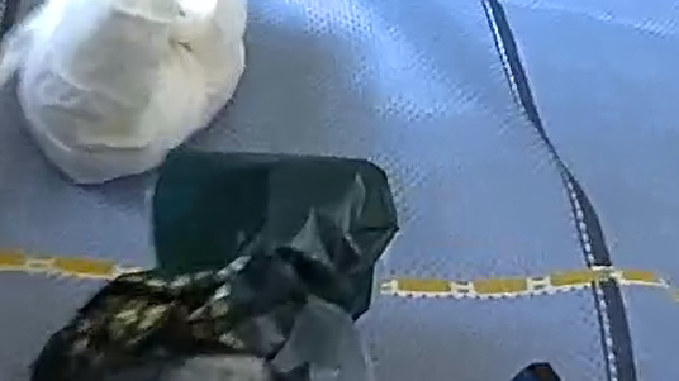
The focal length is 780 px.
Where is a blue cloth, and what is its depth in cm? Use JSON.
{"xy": [646, 117], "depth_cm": 24.0}
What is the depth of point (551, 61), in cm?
24.9
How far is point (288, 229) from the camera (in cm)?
12.8
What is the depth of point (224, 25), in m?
0.20
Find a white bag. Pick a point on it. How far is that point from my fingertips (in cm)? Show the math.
Where the fingertips would meet: pixel (232, 375), depth ≈ 13.1 cm
White bag: pixel (138, 66), depth ≈ 16.8 cm
Forward = object depth - fingertip depth = 16.8 - 13.1 = 3.7 cm
Right of the fingertips ≈ -2.1 cm
Down from the fingertips ≈ -5.8 cm
Distance = √(forward² + right² + down²) = √(3.7² + (-2.1)² + (-5.8)²) = 7.2 cm
